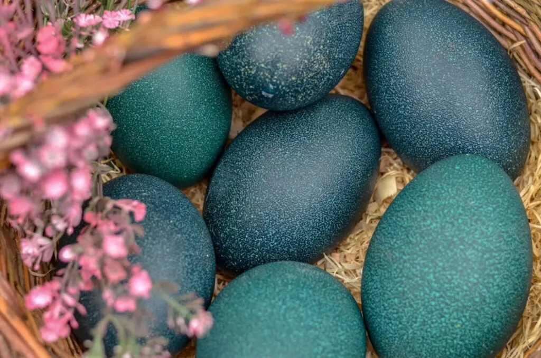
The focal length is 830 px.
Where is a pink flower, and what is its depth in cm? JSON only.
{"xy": [50, 40], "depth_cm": 40.9}
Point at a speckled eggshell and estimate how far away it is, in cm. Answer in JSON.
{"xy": [292, 184], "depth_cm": 53.0}
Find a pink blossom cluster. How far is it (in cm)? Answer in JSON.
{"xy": [96, 265], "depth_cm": 39.3}
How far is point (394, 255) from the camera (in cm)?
48.5
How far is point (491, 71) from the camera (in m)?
0.540
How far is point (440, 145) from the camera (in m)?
0.545
